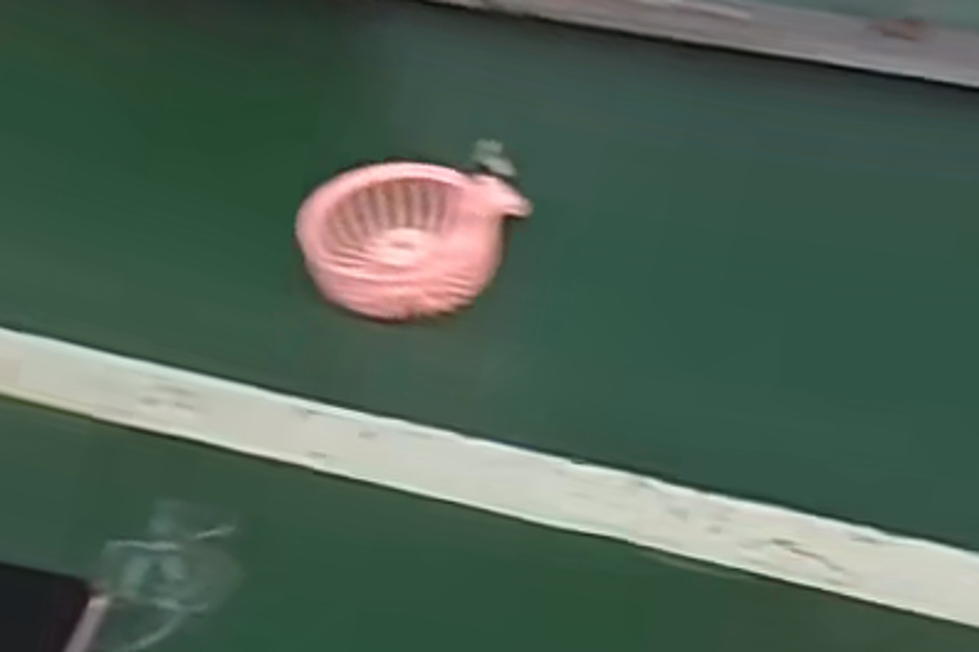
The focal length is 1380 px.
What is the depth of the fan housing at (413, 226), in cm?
69.3
